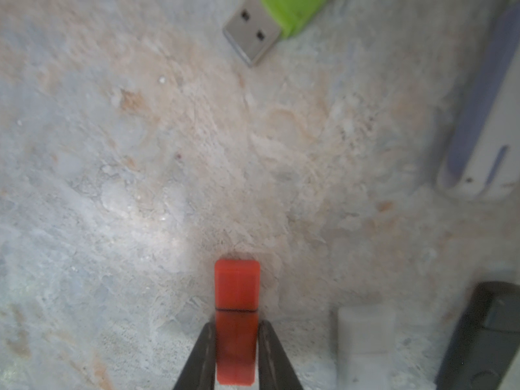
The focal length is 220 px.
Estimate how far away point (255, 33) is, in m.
0.062
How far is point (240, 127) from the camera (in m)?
0.074
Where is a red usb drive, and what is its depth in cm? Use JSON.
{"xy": [236, 344], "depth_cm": 8.6}
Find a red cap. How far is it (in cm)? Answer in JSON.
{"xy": [236, 283], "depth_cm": 8.2}
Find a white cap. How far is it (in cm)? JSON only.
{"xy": [366, 340], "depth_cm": 9.5}
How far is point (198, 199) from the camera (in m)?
0.082
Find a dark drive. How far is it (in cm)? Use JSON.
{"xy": [487, 337], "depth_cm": 8.4}
